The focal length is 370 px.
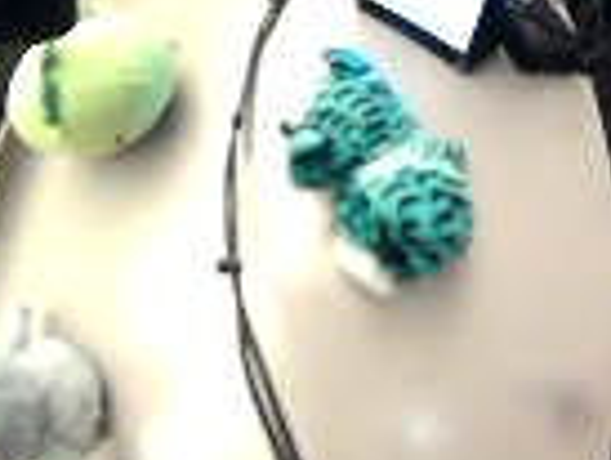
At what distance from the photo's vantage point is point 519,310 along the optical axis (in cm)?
22.6

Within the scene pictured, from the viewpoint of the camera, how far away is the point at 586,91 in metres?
0.272

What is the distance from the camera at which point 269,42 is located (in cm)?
28.9

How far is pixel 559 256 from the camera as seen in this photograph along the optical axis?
234 millimetres

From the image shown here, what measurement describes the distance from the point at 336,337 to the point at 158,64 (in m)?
0.223

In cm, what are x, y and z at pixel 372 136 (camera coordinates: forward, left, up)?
(19.9, -3.7, 5.3)

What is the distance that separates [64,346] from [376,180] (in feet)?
0.756

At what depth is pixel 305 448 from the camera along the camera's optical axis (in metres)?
0.211

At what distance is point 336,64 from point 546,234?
0.642ft

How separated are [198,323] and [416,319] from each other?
14.7 cm

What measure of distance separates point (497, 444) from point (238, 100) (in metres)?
0.319

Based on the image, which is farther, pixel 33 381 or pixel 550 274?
pixel 550 274

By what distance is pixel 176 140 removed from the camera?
27.2 centimetres

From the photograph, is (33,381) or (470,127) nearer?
(33,381)

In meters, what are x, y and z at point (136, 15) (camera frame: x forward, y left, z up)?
(0.304, 0.171, 0.218)

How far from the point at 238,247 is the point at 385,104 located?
13.2cm

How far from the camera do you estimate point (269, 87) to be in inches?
10.64

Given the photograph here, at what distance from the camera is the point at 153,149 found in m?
0.271

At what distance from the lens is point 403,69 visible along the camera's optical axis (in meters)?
0.273

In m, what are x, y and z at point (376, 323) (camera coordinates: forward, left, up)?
(0.225, -0.045, -0.060)

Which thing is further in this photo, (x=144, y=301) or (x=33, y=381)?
(x=144, y=301)
